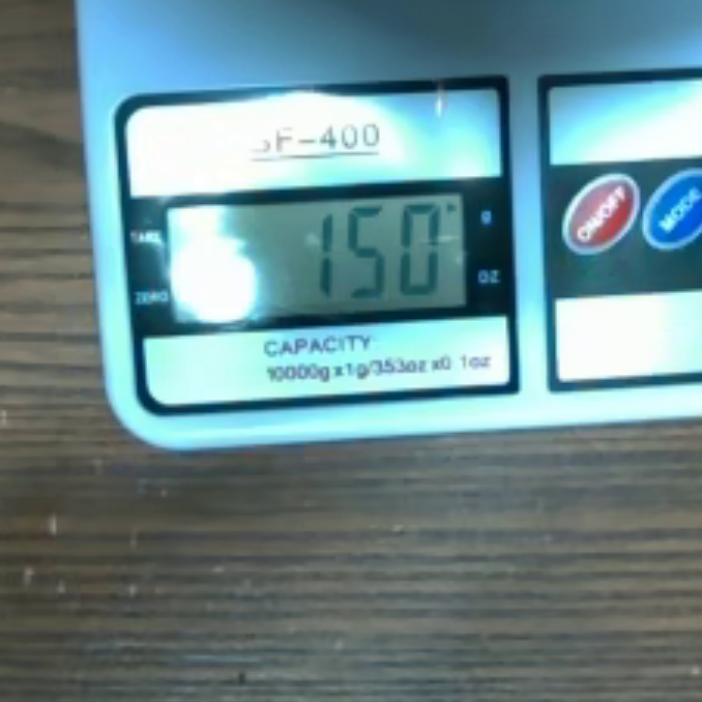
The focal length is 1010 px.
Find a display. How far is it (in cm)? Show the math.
Position in the image: (349, 256)
Endpoints: (173, 265), (464, 251)
Size in the image = √((464 - 173)² + (265 - 251)²) = 291 px
Actual size ≈ 5.1 cm
Depth = focal length · actual size / size in the image = 1010 · 5.1 / 291 = 17.7 cm
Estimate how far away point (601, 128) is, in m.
0.18
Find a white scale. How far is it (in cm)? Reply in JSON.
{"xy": [489, 209], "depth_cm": 17.8}
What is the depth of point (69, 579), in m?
0.19
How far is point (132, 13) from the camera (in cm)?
17.4
